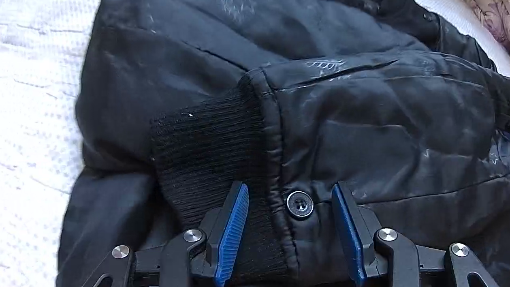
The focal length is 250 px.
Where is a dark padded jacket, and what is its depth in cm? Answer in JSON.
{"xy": [255, 44], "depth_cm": 14.5}
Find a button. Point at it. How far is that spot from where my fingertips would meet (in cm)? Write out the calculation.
Where the fingertips would meet: pixel (286, 190), depth ≈ 13.1 cm
Button: pixel (299, 204), depth ≈ 10.8 cm
Ahead = object depth − fingertip depth = 10.8 − 13.1 = -2.3 cm
Right of the fingertips ≈ 0.6 cm
Down from the fingertips ≈ 0.0 cm
Distance = √(ahead² + right² + down²) = √((-2.3)² + 0.6² + 0.0²) = 2.4 cm
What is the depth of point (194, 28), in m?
0.125
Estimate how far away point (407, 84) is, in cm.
14.2
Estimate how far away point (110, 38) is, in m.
0.107
